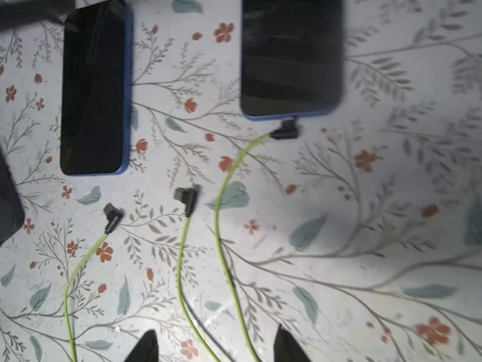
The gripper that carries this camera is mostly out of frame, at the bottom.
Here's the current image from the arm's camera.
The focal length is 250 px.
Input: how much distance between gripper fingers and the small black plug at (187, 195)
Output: 0.120 m
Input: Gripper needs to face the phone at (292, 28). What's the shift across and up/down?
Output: right: 0.050 m and up: 0.112 m
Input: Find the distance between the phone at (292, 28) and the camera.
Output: 0.181 m
